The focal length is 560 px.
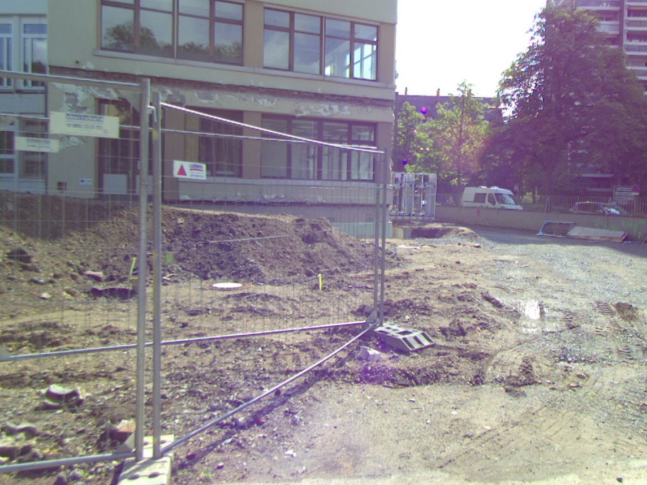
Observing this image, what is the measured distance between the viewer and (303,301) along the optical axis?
8.20 meters

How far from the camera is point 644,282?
1066 centimetres

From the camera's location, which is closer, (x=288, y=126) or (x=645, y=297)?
(x=645, y=297)

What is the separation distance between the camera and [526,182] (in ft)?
213

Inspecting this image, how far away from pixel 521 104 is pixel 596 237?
11514 millimetres

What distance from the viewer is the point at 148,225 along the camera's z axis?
11.0 m

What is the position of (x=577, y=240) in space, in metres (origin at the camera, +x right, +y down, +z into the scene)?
(9.92, -0.06, 21.10)

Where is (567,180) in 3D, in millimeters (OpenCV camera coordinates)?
(27500, -6706, 60593)

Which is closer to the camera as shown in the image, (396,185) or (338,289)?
(338,289)

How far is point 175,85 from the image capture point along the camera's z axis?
21.5 m

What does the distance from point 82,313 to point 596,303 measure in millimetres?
7160

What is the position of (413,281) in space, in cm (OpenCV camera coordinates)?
(169, 70, 1044)

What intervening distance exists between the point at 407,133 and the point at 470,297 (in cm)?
4433

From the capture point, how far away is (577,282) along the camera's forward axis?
10740mm

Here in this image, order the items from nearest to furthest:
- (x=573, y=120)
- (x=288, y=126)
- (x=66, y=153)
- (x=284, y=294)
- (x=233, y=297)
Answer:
(x=233, y=297), (x=284, y=294), (x=66, y=153), (x=288, y=126), (x=573, y=120)

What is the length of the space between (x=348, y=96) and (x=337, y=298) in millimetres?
16811

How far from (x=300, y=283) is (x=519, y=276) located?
4.95m

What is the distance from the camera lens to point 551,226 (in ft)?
89.1

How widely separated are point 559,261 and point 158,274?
10.0 m

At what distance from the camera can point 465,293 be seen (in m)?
8.95

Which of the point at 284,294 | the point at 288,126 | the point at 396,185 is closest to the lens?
the point at 284,294

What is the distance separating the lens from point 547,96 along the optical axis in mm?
32161

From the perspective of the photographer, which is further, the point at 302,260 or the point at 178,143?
the point at 178,143
